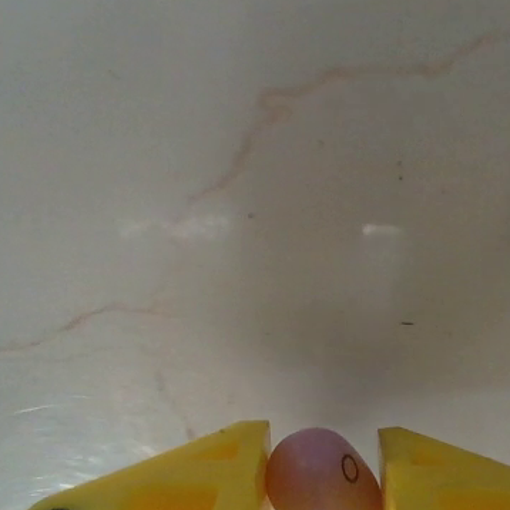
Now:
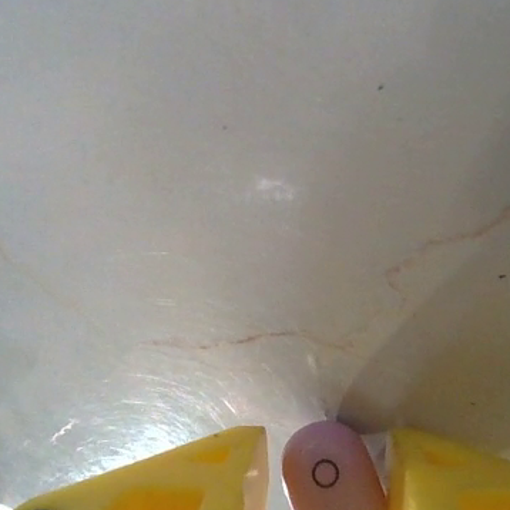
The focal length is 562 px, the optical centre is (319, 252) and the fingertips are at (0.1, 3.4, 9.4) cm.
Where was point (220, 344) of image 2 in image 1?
[48, 335]
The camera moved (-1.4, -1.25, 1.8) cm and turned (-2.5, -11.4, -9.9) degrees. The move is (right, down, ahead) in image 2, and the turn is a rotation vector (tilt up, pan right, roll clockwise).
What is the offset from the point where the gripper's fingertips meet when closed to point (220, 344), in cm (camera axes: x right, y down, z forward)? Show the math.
In image 1: (48, 335)
Lens distortion: small
Corrected for the turn = (48, 335) rotated by (2.5, 11.4, 9.9) degrees = (168, 270)
Disparity in y = 270 − 344 = -74 px
Pixels from centre = 270 − 252 = 18 px
Depth = (focal length × move down − pixels from centre × move ahead) / disparity = (562 × (-1.25) − 18 × 1.8) / (-74) = (-702.5 − 32.4) / (-74) = -734.9 / (-74) = 9.9 cm
Right of the camera = (x − centre x) × depth / focal length = (220 − 319) × 9.9 / 562 = -1.7 cm
Down from the camera = (y − centre y) × depth / focal length = (344 − 252) × 9.9 / 562 = 1.6 cm
From the fingertips = (right, down, depth) − fingertips = (-1.7, 1.6, 9.9) − (0.1, 3.4, 9.4) = (-1.8, -1.8, 0.5) cm
If I closed now, would that point be between the fingertips? maybe
